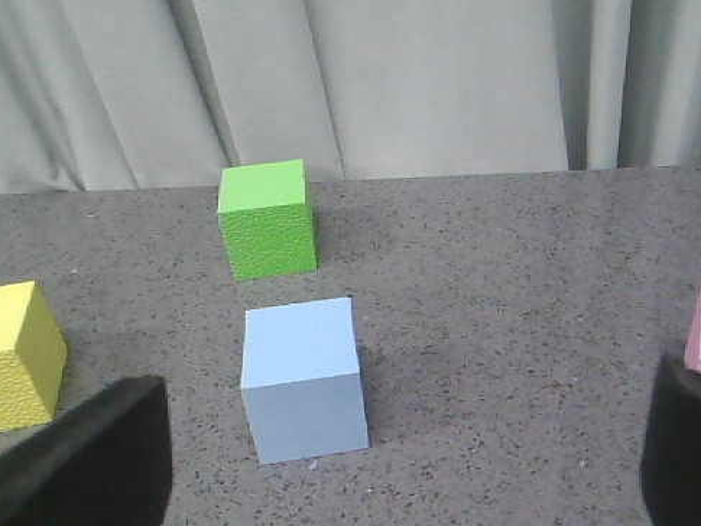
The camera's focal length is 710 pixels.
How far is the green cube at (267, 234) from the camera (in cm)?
52.3
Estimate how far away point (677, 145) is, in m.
0.62
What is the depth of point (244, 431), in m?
0.41
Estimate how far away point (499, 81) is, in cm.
57.4
